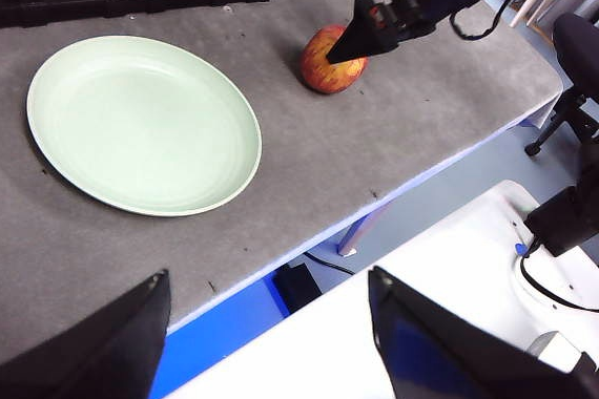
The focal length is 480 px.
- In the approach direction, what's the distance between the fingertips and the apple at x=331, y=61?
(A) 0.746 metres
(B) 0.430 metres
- (B) 0.430 metres
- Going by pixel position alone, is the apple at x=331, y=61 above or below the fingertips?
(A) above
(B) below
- (A) above
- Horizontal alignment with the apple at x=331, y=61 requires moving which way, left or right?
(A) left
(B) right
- (B) right
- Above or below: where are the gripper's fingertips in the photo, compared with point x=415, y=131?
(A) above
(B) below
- (B) below
